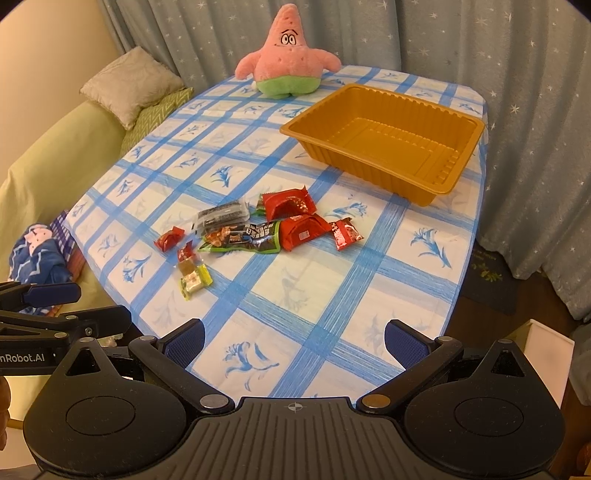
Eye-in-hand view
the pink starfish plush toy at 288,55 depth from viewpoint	506 millimetres.
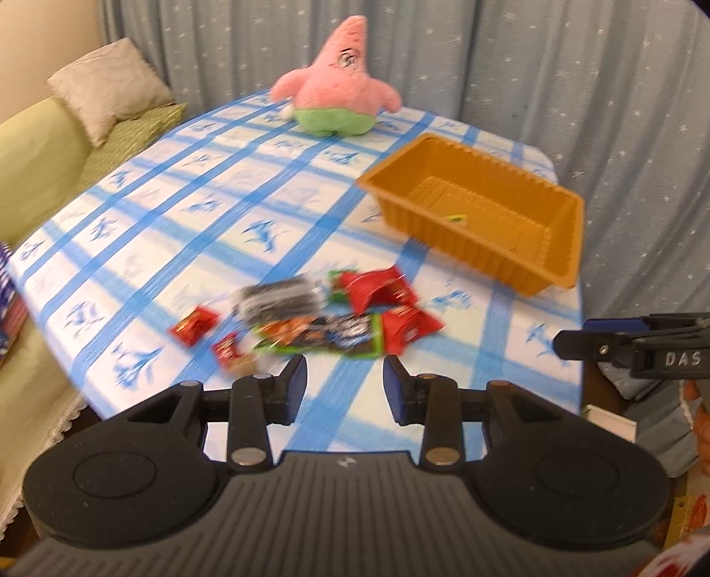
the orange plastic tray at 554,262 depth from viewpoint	355 millimetres.
